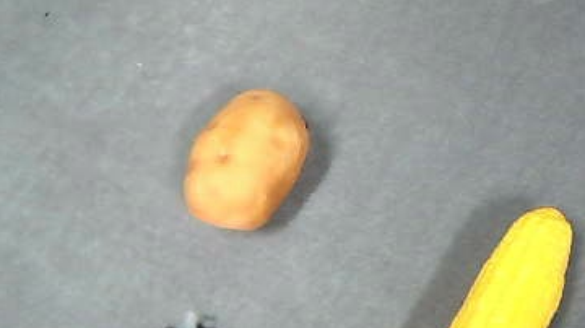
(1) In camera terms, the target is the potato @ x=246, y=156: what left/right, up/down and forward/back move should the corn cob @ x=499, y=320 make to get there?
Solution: left by 121 mm / up by 84 mm / forward by 46 mm
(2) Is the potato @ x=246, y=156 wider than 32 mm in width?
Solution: yes
